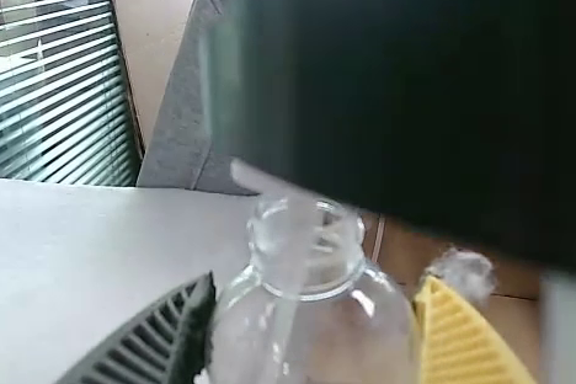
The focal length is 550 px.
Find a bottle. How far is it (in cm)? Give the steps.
Location: (300, 372)
Endpoints: (211, 332), (416, 332)
Size in pixels = 416 - 211 = 205 px
Real size ≈ 3.8 cm
Distance from the camera = focal length · real size / size in pixels = 550 · 3.8 / 205 = 10.2 cm
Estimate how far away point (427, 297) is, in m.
0.110
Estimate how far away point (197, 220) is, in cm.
43.6
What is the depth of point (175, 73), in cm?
42.4
